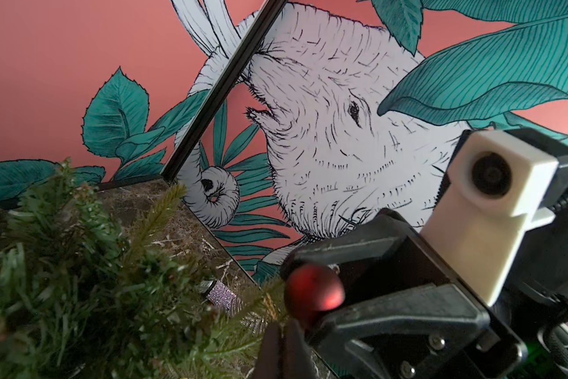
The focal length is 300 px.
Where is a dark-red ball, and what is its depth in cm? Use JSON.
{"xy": [314, 293], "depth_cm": 11.7}
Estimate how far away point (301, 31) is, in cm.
73.6
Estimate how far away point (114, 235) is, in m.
0.159
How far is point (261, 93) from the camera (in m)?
0.789
